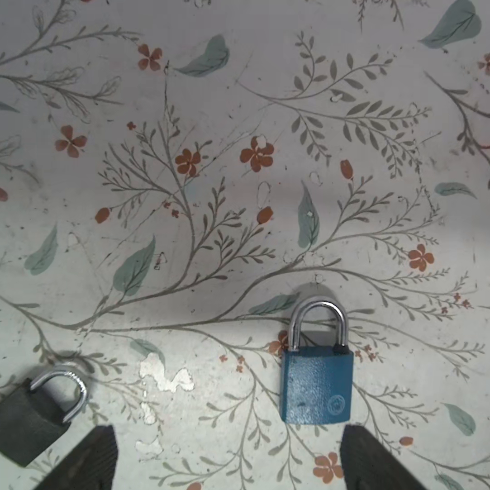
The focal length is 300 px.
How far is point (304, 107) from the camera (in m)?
0.16
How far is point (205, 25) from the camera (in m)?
0.15
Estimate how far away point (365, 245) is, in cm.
16.6
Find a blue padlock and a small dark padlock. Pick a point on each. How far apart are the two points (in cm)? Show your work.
Blue padlock: at (319, 366), depth ≈ 15.5 cm
Small dark padlock: at (23, 425), depth ≈ 14.7 cm
Gap in the image plane ≈ 14.7 cm
Depth gap = 15.5 − 14.7 = 0.8 cm
Total distance = √(gap in the image plane² + depth gap²) = √(14.7² + 0.8²) = 14.7 cm
